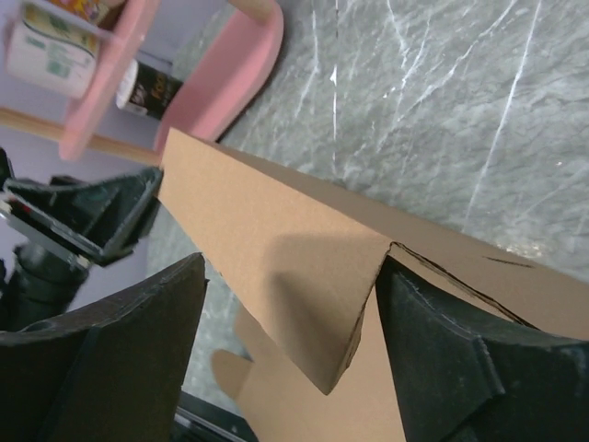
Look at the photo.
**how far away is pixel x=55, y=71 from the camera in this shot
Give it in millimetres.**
485 millimetres

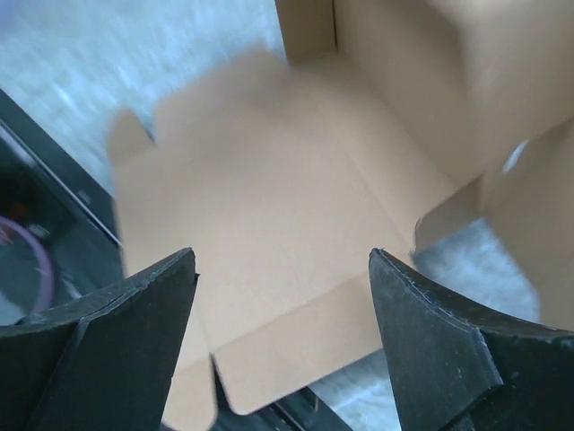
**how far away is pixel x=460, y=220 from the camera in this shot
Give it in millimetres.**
267 millimetres

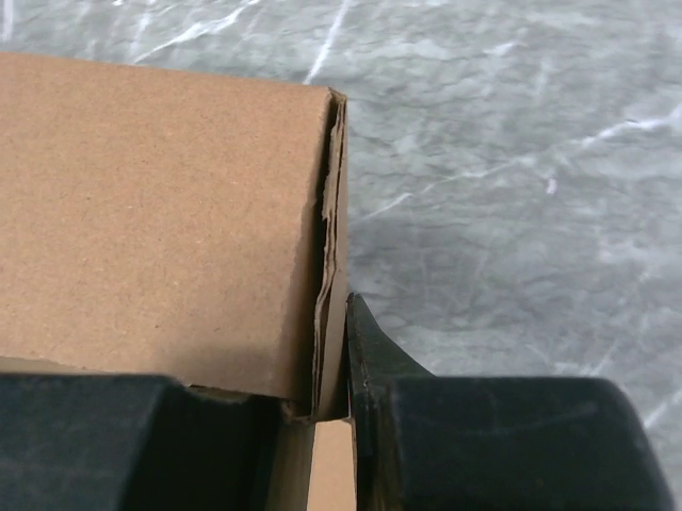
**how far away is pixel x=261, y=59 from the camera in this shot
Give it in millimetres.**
247 millimetres

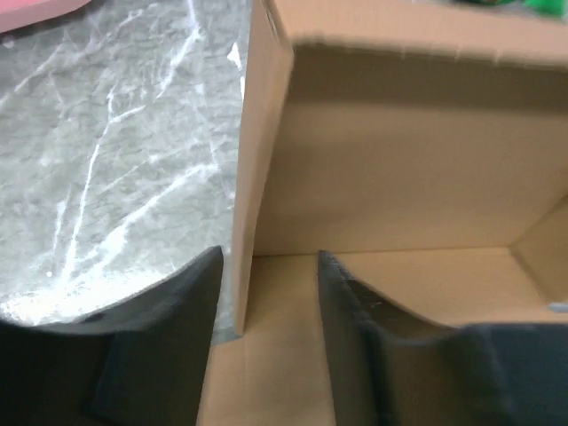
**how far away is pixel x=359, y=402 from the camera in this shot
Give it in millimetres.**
68 millimetres

